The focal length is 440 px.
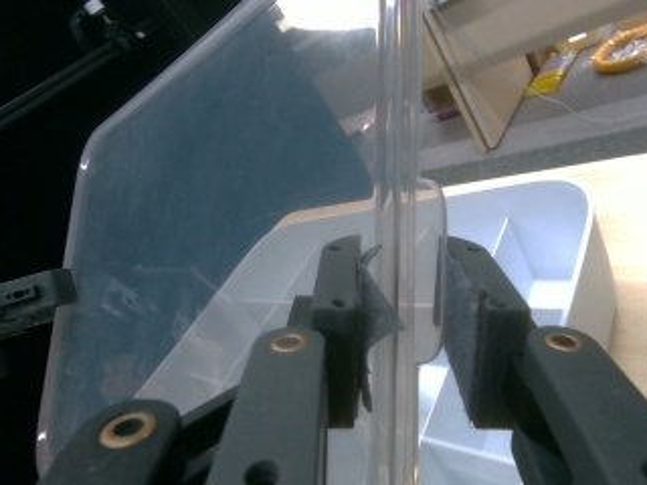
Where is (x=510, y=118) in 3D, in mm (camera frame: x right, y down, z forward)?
(620, -412, 1405)

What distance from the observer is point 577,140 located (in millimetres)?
1117

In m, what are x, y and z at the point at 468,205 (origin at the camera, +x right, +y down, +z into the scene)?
(0.099, -0.025, 0.293)

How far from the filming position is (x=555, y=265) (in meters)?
0.281

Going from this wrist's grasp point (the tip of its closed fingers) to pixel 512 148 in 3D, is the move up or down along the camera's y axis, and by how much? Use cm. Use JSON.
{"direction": "up", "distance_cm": 29.0}

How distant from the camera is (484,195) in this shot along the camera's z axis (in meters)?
0.280

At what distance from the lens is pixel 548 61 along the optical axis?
4.790 ft

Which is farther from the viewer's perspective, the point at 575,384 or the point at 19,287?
the point at 19,287

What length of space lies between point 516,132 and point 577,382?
144.3cm

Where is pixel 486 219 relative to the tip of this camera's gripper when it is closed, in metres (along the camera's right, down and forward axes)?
(0.093, -0.022, 0.179)

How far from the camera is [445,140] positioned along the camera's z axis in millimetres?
1564

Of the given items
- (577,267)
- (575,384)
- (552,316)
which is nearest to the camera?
(575,384)

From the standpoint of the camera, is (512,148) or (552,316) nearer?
(552,316)

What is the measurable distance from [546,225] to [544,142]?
1.097m

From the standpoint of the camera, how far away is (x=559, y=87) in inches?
52.31

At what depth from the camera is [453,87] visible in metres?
1.389

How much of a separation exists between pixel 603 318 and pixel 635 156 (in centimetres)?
16.8

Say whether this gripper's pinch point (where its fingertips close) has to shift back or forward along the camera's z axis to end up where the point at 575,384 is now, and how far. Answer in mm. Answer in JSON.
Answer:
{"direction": "back", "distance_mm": 54}

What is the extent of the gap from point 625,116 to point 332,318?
129.0 centimetres

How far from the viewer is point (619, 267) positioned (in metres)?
0.267

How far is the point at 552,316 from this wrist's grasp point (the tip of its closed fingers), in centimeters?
20.8

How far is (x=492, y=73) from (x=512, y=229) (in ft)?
4.350

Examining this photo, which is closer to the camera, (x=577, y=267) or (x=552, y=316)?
(x=577, y=267)

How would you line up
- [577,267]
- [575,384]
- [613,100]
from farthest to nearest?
[613,100], [577,267], [575,384]

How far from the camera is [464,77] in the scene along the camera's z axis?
135.7 cm

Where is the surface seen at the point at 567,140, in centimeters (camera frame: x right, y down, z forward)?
(66.6, -27.9, 114.5)

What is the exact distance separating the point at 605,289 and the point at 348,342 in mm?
214
